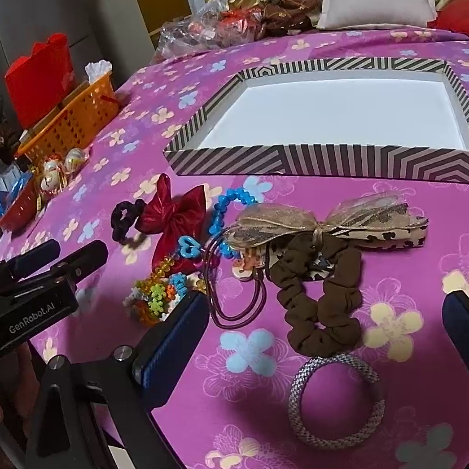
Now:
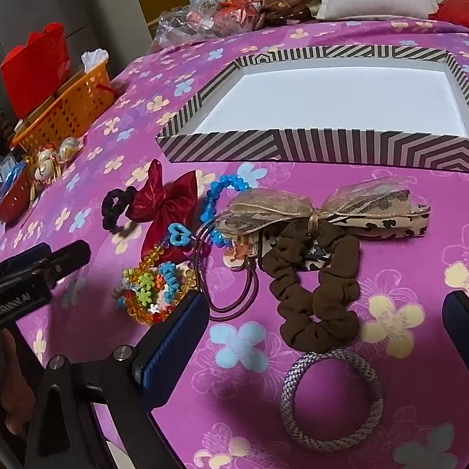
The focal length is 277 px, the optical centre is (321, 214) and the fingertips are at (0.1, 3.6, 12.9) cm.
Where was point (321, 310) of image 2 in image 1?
[326, 318]
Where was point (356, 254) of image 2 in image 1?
[358, 265]
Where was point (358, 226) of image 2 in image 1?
[360, 239]
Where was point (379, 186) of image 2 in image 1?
[379, 199]
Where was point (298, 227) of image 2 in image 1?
[303, 240]
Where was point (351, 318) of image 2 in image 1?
[353, 325]
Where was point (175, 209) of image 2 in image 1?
[183, 222]
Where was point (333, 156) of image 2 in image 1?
[335, 170]
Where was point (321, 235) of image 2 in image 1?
[325, 247]
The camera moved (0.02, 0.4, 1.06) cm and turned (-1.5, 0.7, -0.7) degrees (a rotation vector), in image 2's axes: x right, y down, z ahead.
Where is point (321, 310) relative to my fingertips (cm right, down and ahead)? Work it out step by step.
In image 1: (326, 318)
Lens distortion: small
Corrected for the turn = (326, 318) rotated by (1.5, -0.7, 0.7) degrees = (321, 310)
Disparity in x = 321 − 321 = 0 px, too small to triangulate
Estimated depth ≈ 14.3 cm
Right of the camera ≈ 0.0 cm
Down from the camera ≈ 5.2 cm
Offset = (right, down, depth) − fingertips = (0.0, 5.2, 14.3) − (0.1, 3.6, 12.9) = (-0.1, 1.6, 1.4) cm
Between the fingers? no
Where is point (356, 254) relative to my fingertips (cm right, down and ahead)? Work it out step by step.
In image 1: (358, 265)
Lens distortion: small
Corrected for the turn = (358, 265) rotated by (1.5, -0.7, 0.7) degrees = (354, 258)
Disparity in y = 258 − 254 = 4 px, too small to triangulate
Estimated depth ≈ 16.4 cm
Right of the camera = (x − centre x) × depth / focal length = (356 − 321) × 16.4 / 277 = 2.1 cm
Down from the camera = (y − centre y) × depth / focal length = (254 − 214) × 16.4 / 277 = 2.4 cm
Offset = (right, down, depth) − fingertips = (2.1, 2.4, 16.4) − (0.1, 3.6, 12.9) = (2.0, -1.2, 3.5) cm
Between the fingers? no
